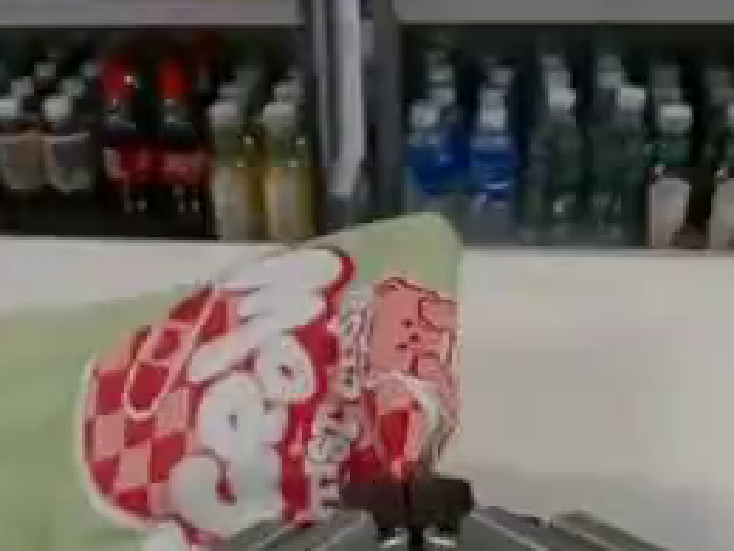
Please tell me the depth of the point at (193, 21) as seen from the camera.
Close to 112.2 cm.
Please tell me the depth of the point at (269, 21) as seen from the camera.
Close to 111.0 cm.
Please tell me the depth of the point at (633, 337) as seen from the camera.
Close to 38.1 cm.
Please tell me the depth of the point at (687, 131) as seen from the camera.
Close to 113.7 cm.
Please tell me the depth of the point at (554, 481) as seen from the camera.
Close to 31.2 cm.
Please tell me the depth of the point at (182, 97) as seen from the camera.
Close to 119.5 cm.
